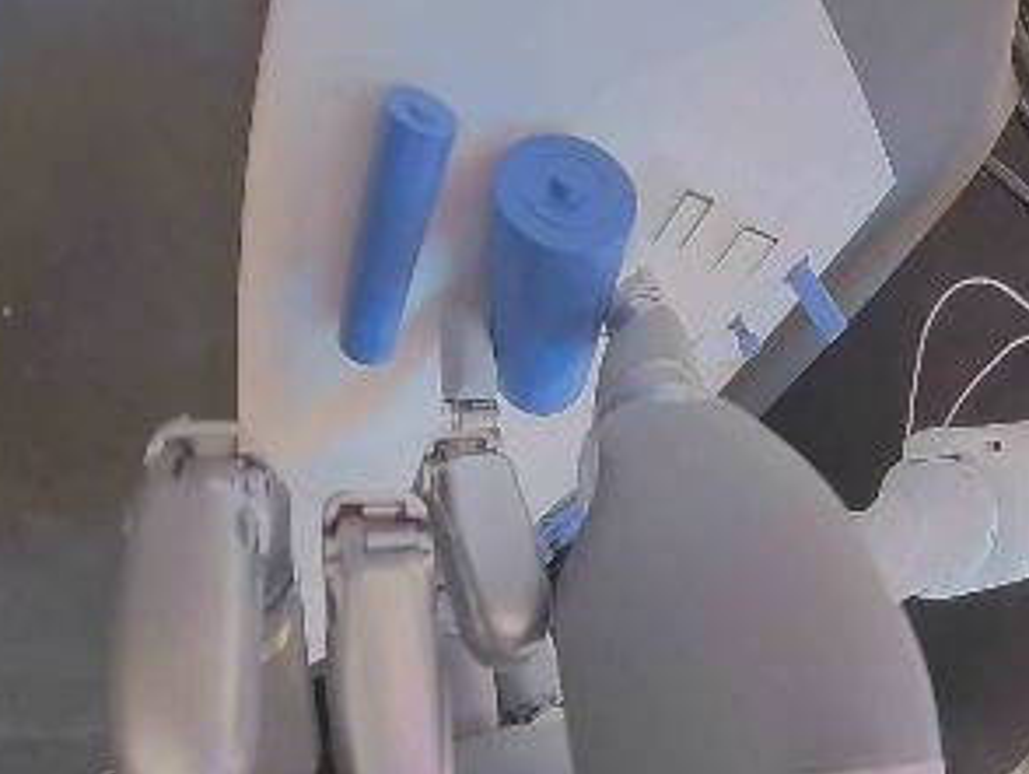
1. Longest side of the thinner blue peg at [397, 229] — how long? Measure in cm. Format: JSON
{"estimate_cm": 5}
2. From this vantage point, how far off is the thinner blue peg at [397, 229]? Measure in cm. Format: JSON
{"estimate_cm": 8}
